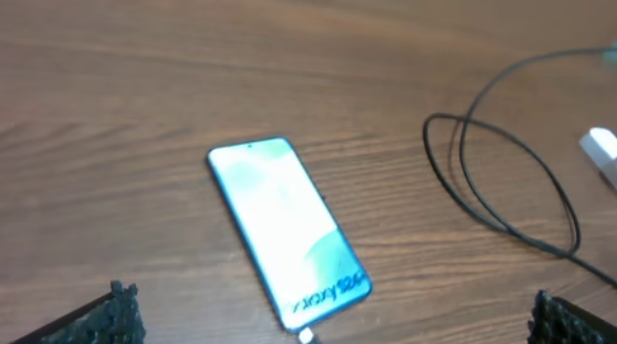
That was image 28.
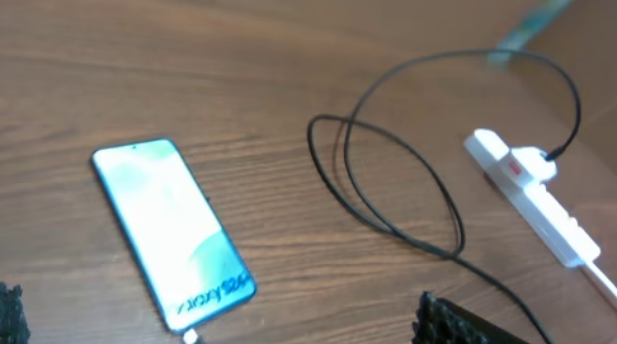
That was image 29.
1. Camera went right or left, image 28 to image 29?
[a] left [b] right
b
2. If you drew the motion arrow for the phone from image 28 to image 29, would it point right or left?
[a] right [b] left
b
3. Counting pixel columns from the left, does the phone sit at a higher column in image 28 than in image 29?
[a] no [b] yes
b
